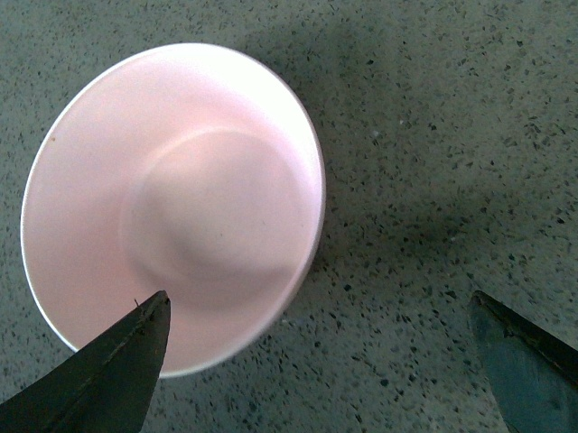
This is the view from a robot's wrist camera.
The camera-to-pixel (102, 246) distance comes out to 16.2 cm.
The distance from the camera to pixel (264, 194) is 16.1 cm.
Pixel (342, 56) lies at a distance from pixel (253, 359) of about 14.0 cm.
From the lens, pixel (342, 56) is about 16.6 cm away.
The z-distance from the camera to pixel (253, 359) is 14.7 cm.
